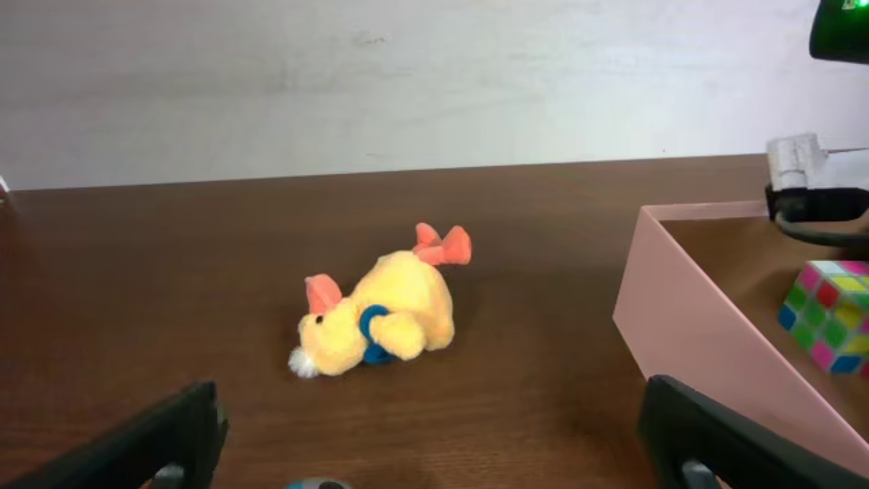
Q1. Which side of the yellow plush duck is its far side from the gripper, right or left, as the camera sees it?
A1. Left.

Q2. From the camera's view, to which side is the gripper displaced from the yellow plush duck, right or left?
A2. Right.

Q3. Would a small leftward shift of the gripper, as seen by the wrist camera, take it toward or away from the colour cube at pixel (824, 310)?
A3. Away from.

